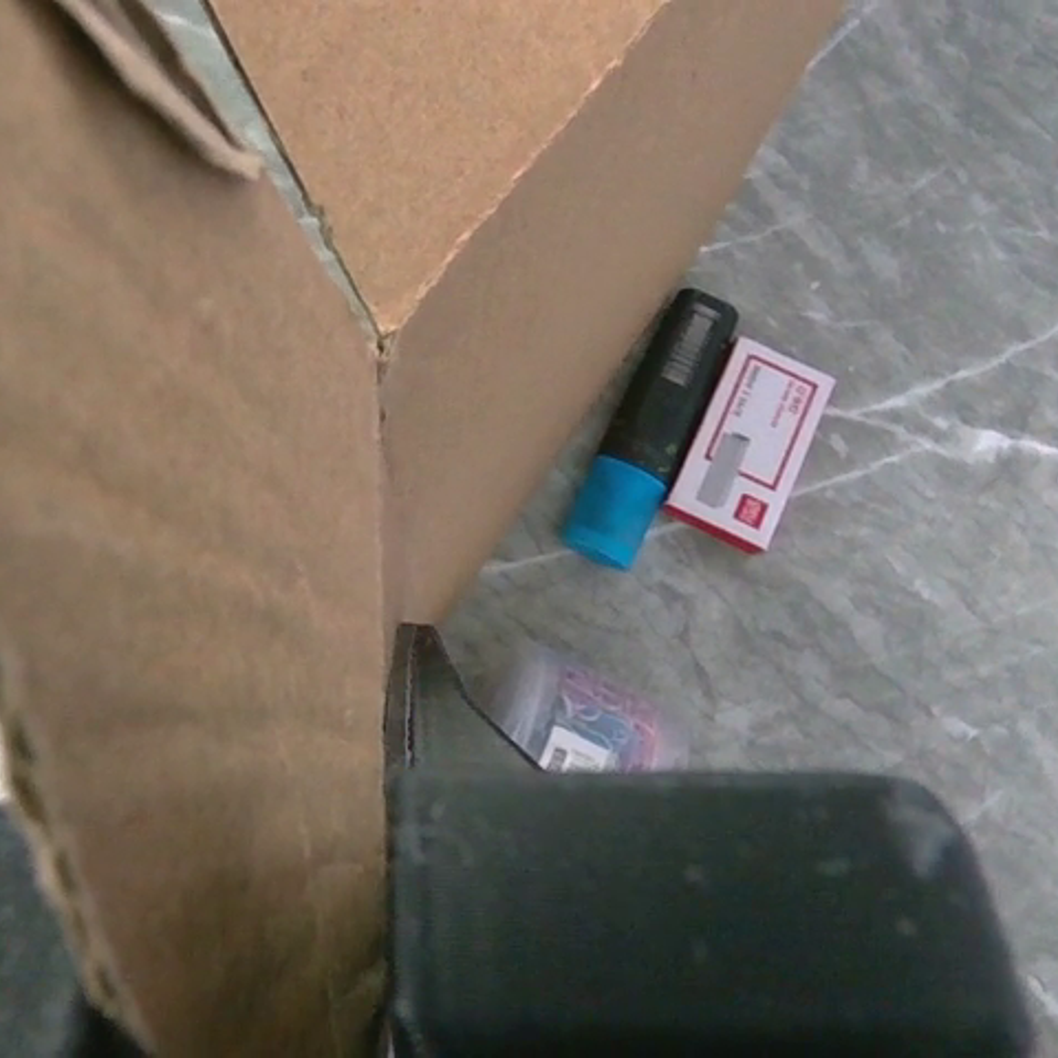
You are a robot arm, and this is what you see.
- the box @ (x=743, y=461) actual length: 0.070 metres.
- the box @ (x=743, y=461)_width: 0.037 metres.
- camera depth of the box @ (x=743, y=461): 0.328 metres.
